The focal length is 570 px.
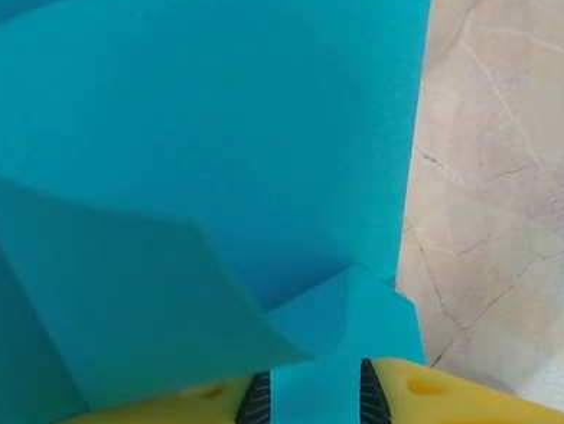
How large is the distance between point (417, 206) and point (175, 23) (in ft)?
0.205

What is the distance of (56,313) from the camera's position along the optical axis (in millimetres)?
67

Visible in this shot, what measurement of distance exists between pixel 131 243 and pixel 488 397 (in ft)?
0.162

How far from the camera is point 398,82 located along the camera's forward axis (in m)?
0.088

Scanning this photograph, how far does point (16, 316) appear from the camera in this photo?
6.4 cm

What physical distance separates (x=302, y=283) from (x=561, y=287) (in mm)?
129

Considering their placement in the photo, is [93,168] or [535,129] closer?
[93,168]

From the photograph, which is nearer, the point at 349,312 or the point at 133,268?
the point at 133,268

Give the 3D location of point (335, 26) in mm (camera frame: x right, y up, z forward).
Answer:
(7, 25, 74)

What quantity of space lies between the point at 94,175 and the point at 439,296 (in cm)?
8.9

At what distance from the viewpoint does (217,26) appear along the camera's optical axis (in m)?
0.064

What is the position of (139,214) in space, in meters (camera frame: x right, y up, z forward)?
(-0.017, 0.000, 0.069)

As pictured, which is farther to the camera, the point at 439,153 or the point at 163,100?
the point at 439,153

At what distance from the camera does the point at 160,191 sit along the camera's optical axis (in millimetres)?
70

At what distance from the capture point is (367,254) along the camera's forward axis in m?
0.103

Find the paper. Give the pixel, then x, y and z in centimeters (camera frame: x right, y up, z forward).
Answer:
[214, 113], at (-0.8, 1.2, 6.9)

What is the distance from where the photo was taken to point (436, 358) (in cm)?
14.1

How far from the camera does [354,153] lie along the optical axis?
8.8 centimetres
